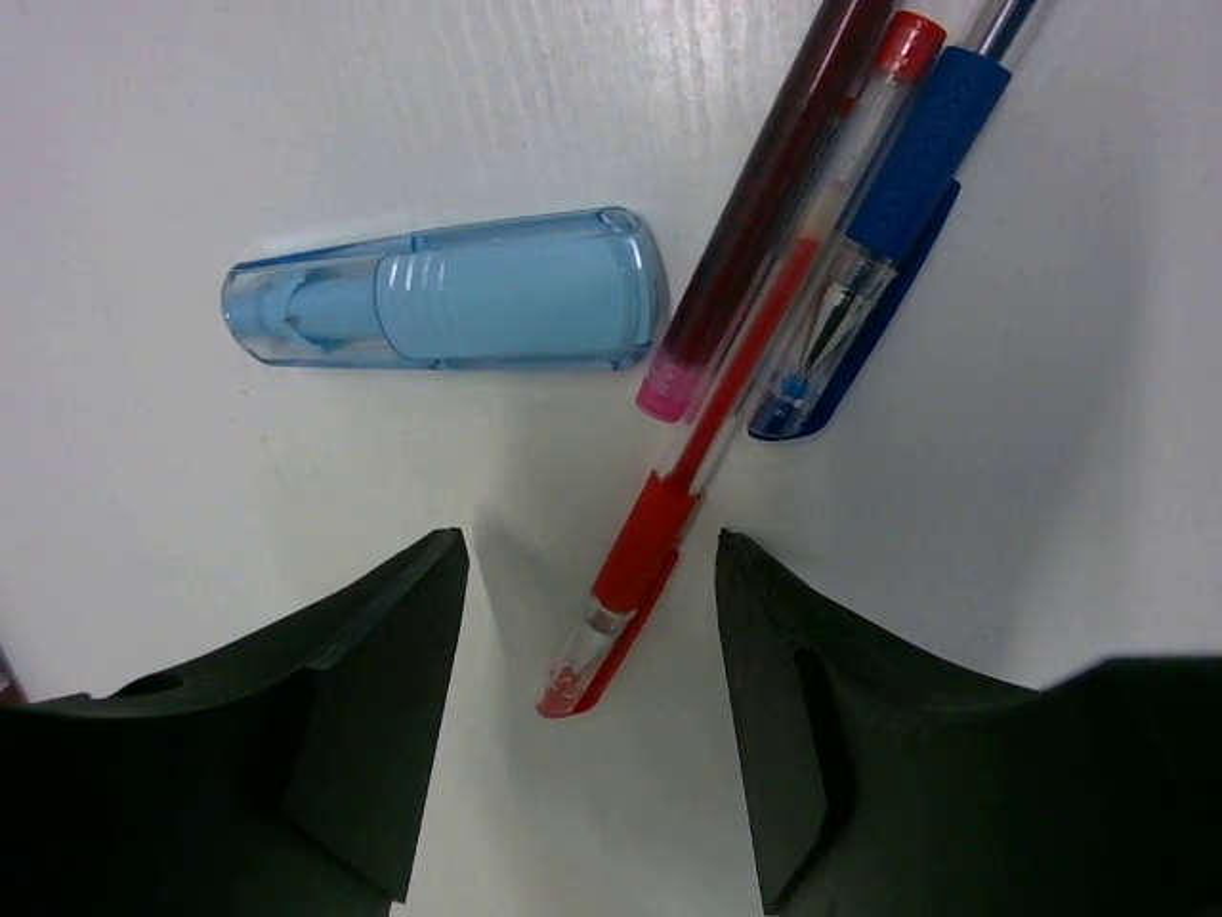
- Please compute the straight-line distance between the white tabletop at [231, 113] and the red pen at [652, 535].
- Approximately 0.112 metres
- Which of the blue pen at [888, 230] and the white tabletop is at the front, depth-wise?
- The blue pen
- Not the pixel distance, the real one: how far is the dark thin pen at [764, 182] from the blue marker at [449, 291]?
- Approximately 0.056 metres
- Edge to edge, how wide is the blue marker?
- Approximately 0.025 metres
